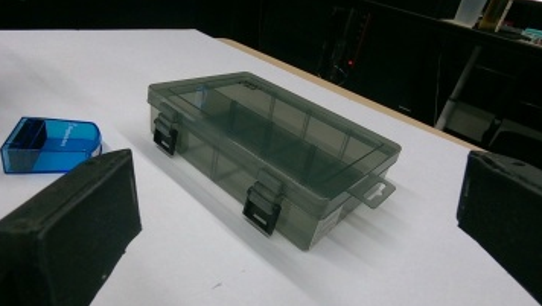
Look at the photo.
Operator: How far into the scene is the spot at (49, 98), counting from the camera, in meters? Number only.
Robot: 0.337
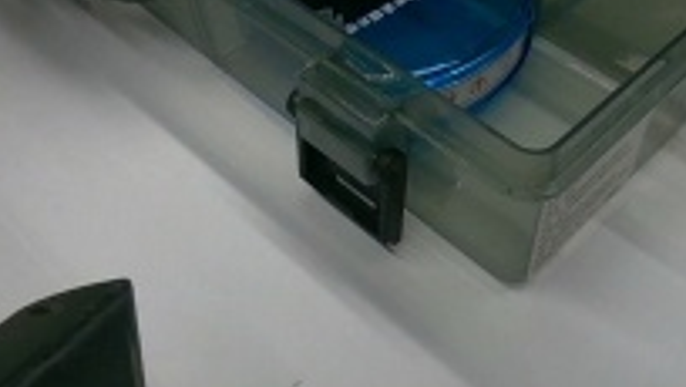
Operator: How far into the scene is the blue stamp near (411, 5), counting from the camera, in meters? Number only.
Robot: 0.170
